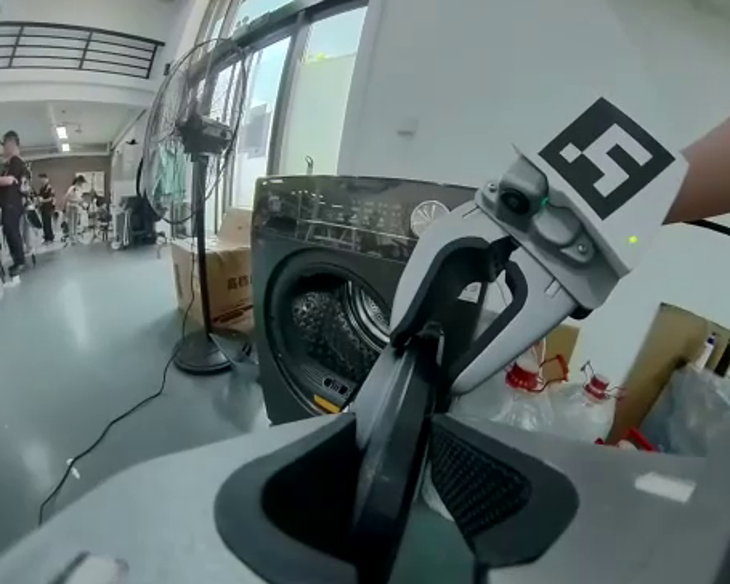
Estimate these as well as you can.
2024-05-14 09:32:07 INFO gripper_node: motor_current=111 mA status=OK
[request] Please tell me the depth of the spot at (512, 204) as seen from the camera. In mm, please. Roughly is fine.
[reply] Seen from the camera, the spot at (512, 204) lies at a depth of 132 mm.
[request] dist the machine at (313, 296) to the spot at (247, 356)? In mm, please. Roughly is fine.
[reply] From the machine at (313, 296) to the spot at (247, 356) it is 700 mm.
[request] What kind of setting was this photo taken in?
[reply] It is a large indoor room with a smooth grey floor, white walls and tall windows.
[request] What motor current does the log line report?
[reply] 111 mA
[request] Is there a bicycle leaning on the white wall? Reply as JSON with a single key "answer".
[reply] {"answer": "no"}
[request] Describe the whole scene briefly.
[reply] A gripper is in the foreground, with a second gripper bearing a black-and-white square marker reaching in from the right. Behind them is a dark front-loading machine with a round opening, next to a standing fan and a cardboard box. A few people are in the background on the left, and clear plastic containers with red tops are on the right.
